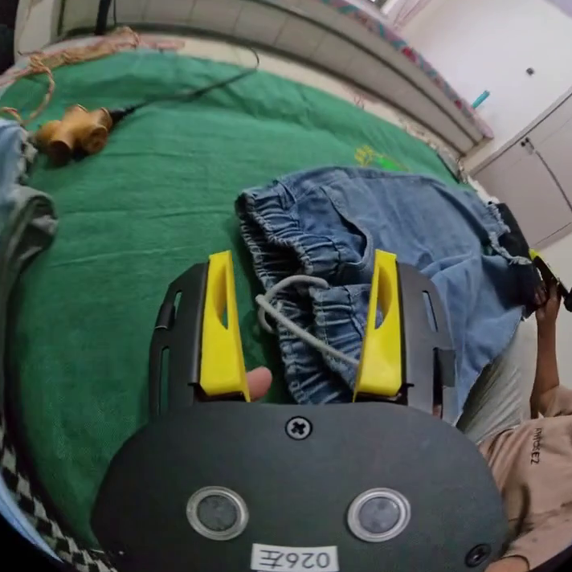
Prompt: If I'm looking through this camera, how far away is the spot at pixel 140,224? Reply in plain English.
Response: Maybe 0.191 m.

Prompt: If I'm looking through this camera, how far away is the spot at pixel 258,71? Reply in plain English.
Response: Roughly 0.360 m.

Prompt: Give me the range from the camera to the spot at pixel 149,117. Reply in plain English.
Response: Close to 0.232 m.

